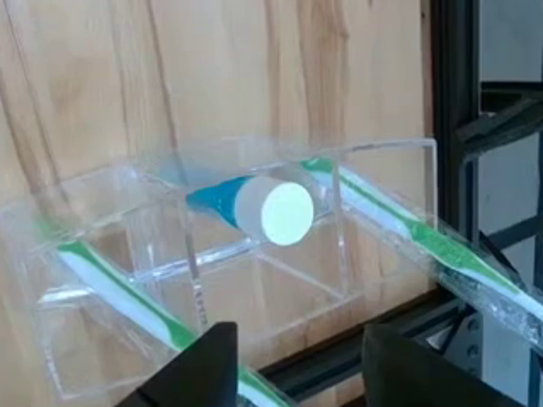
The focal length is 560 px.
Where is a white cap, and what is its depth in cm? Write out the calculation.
Position in the image: (273, 206)
Opposite edges: (236, 202), (312, 219)
Apparent size = sqrt((312 - 236)**2 + (219 - 202)**2) = 78 px
Real size ~ 2.8 cm
Distance = focal length * real size / apparent size = 560 * 2.8 / 78 = 20.1 cm
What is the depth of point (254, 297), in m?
0.316
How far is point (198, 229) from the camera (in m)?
0.287
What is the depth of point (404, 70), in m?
0.329
